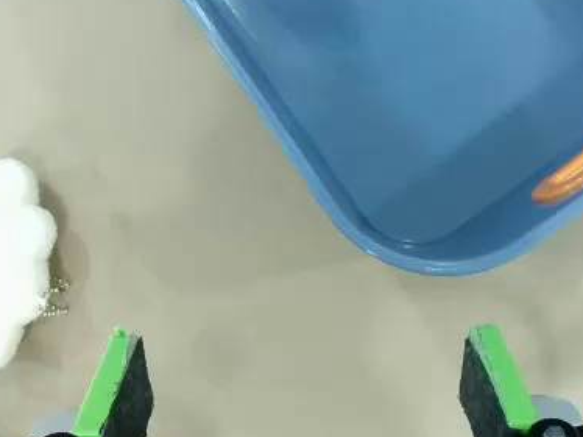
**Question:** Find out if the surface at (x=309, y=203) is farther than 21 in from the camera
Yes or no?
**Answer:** no

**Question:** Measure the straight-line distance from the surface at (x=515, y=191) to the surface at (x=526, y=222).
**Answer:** 7.3 cm

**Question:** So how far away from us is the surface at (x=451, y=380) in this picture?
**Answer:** 23.5 cm

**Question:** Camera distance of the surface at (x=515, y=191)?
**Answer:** 22.3 cm

